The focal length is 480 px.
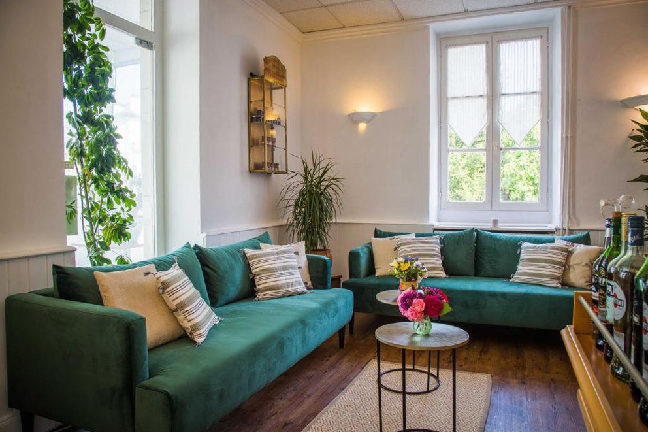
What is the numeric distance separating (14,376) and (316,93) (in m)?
4.05

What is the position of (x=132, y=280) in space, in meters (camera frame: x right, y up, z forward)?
(-0.96, -0.32, 2.39)

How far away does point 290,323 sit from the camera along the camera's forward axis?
9.08 feet

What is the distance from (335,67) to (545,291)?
3.22 m

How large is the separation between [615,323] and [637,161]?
4.20m

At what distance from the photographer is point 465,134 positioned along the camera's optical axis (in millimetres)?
5192

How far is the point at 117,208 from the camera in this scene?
335 centimetres

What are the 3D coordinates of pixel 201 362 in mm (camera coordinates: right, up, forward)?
(-536, -641, 2091)

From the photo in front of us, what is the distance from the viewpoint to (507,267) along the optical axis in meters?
4.23

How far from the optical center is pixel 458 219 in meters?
5.22

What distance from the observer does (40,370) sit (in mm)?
2201

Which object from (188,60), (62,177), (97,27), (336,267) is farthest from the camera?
(336,267)

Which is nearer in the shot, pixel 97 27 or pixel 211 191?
pixel 97 27

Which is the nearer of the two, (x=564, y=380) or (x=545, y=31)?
(x=564, y=380)

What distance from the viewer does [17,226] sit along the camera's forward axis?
2.43 meters

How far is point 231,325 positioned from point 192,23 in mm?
2392

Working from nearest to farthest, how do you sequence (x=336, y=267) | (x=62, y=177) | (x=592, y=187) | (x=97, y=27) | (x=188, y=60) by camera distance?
(x=62, y=177) < (x=97, y=27) < (x=188, y=60) < (x=592, y=187) < (x=336, y=267)

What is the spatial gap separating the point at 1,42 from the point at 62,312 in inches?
53.7

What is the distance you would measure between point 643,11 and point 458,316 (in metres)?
3.26

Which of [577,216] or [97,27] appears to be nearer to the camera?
[97,27]

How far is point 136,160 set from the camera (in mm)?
3554

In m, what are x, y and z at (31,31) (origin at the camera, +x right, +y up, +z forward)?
(-1.52, 0.96, 2.48)

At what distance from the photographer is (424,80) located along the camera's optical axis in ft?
16.3
